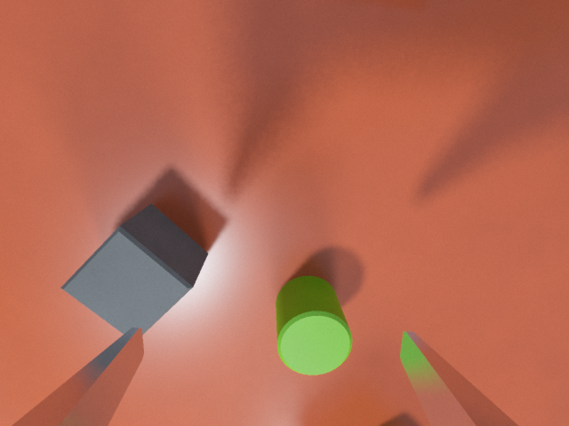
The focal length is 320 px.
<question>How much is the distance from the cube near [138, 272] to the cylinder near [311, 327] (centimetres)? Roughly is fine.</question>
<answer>The segment joining the cube near [138, 272] and the cylinder near [311, 327] has a length of 7 centimeters.</answer>
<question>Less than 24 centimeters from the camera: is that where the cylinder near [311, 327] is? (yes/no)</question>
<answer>yes</answer>
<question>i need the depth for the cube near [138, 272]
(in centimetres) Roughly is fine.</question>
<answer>The cube near [138, 272] lies at roughly 12 centimeters from the camera.</answer>
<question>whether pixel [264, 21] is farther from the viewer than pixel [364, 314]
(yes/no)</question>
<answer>no</answer>
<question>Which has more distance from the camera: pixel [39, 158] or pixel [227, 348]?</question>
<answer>Checking pixel [227, 348] against pixel [39, 158], the farther from the camera turns out to be pixel [227, 348].</answer>
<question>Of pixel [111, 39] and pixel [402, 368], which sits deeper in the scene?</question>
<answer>Seen from the camera, of pixel [111, 39] and pixel [402, 368] the further one is pixel [402, 368].</answer>
